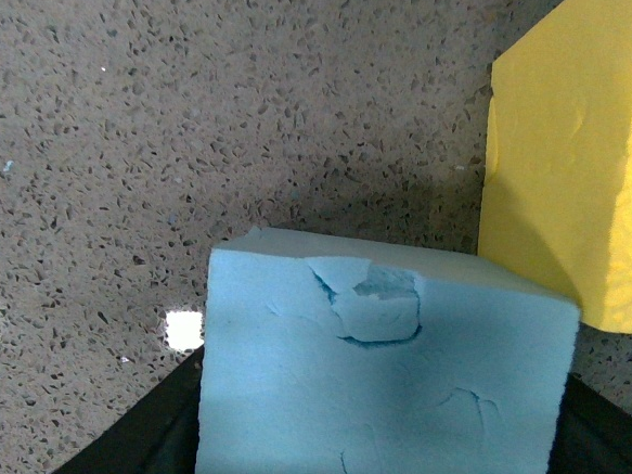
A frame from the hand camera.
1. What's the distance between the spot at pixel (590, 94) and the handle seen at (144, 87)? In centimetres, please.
I can't answer that: there isn't a handle in the photo.
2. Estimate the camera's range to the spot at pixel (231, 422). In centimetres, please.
Estimated at 7.0 cm.
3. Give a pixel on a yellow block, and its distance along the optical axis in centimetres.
(578, 164), 7.1 cm
